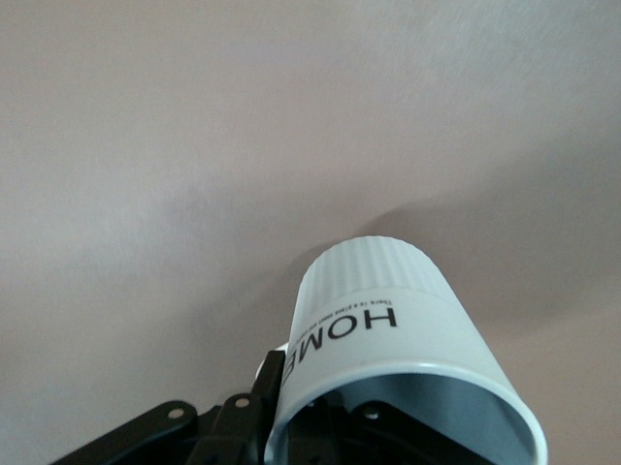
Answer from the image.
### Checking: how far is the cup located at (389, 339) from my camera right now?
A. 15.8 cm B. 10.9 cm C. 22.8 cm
B.

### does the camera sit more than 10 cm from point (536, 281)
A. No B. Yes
B.

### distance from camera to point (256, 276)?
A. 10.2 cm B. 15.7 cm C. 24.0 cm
C.

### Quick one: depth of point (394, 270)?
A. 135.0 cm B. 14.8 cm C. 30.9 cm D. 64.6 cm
B.

